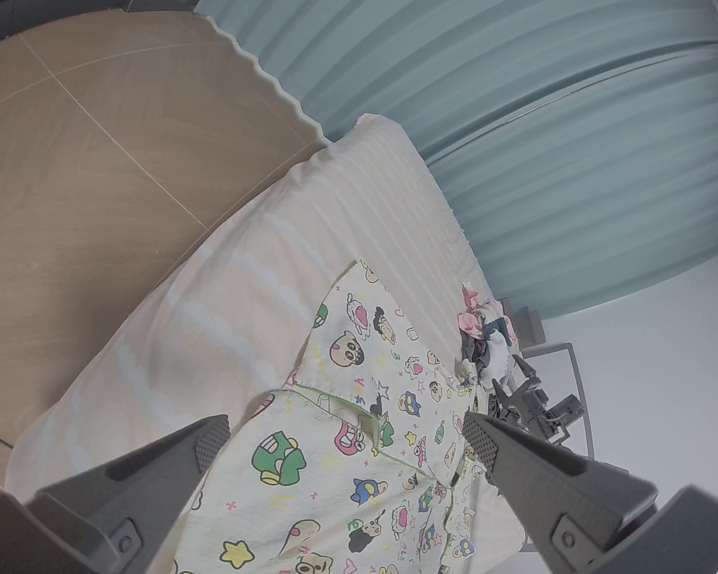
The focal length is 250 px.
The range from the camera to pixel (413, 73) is 40 inches.
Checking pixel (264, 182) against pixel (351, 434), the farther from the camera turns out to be pixel (264, 182).
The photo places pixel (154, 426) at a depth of 5 inches.
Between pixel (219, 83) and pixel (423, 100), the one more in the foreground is pixel (219, 83).
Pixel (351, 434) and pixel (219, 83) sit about 54 inches from each other.
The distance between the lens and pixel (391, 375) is 13 inches.
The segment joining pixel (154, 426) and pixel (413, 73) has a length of 60 inches.
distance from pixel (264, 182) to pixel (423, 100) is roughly 36 inches
